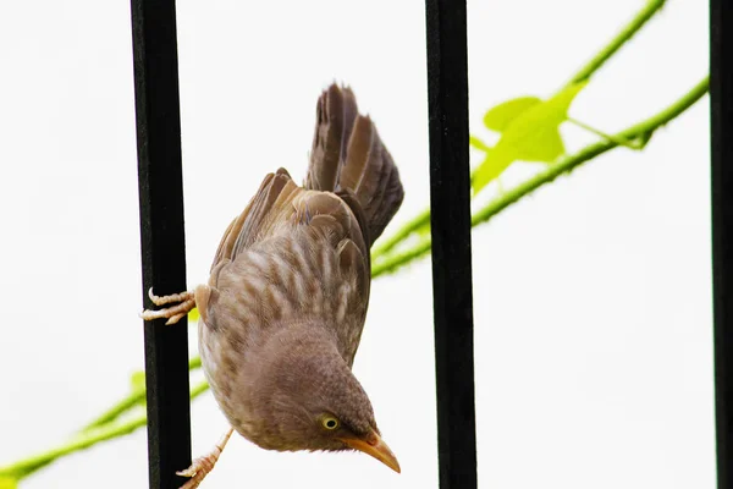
In this image, the depth of the green leaf at [527, 135] is roughly 29.6 in.
Measured from the camera, the surface at [503, 114] is 30.3 in away.
Judging by eye, the surface at [439, 198] is 23.4 in from the camera.
